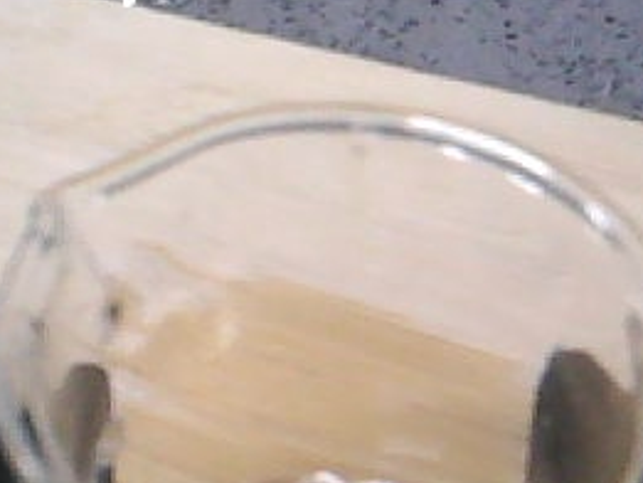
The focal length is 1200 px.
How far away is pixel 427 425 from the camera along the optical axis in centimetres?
14.2

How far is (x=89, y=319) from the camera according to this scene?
0.339ft

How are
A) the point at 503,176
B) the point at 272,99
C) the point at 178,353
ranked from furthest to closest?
1. the point at 272,99
2. the point at 178,353
3. the point at 503,176

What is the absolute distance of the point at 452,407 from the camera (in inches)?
5.68

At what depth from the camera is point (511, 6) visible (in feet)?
0.789

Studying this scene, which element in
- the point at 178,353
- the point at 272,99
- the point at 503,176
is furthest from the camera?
the point at 272,99

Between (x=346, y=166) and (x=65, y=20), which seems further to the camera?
(x=65, y=20)

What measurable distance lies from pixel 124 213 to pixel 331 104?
96 mm

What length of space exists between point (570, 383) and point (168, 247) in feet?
0.124

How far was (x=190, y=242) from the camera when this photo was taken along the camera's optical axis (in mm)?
107

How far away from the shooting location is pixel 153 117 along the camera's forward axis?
0.626ft

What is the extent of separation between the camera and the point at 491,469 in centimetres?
14.0

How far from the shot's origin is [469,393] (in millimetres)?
146

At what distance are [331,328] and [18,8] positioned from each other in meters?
0.097

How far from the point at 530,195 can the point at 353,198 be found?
0.016 metres

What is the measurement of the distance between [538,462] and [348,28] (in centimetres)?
12.7

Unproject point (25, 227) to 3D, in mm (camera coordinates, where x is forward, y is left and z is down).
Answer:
(174, 42, -2)

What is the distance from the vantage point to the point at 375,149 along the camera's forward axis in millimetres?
102

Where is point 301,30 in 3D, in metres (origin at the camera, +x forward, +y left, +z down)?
(0.236, 0.004, -0.042)

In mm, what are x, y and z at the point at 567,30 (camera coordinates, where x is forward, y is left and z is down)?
(234, -49, -41)

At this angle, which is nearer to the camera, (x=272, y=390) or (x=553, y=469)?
(x=553, y=469)
